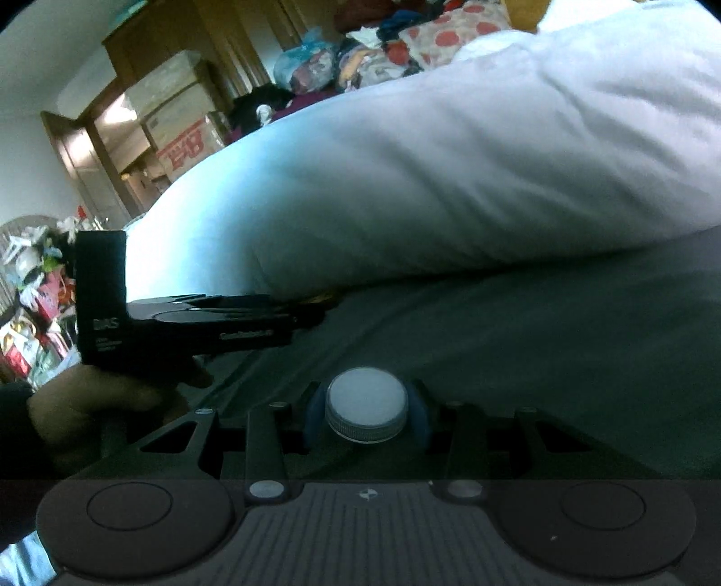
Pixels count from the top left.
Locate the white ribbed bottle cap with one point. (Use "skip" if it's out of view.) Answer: [366, 400]
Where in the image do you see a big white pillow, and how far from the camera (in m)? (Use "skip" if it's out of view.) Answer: [405, 180], 0.237 metres
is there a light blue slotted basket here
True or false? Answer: False.
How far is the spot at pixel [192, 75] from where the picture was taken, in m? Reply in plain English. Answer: In this image, the depth of the spot at pixel [192, 75] is roughly 1.250 metres.
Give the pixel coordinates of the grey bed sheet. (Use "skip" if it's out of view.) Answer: [540, 338]
